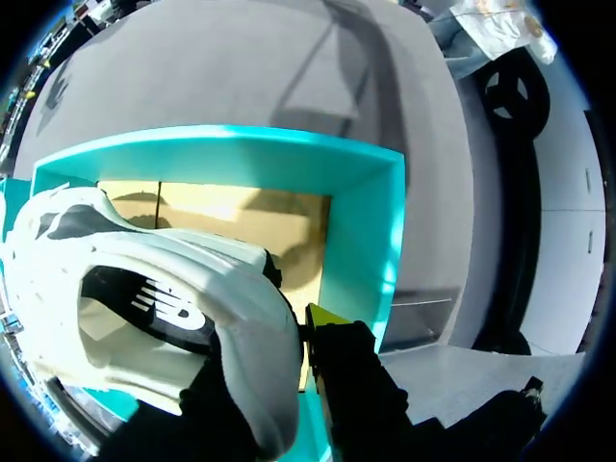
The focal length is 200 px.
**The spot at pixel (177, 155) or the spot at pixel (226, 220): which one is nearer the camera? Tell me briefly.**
Going with the spot at pixel (177, 155).

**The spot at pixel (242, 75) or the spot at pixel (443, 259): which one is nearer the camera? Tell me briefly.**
Going with the spot at pixel (242, 75).

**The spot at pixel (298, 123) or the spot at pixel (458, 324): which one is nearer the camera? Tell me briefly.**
Going with the spot at pixel (298, 123).

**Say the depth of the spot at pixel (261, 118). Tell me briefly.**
That's 22.4 cm.

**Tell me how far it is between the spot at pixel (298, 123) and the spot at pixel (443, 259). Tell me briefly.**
Approximately 29.1 cm.

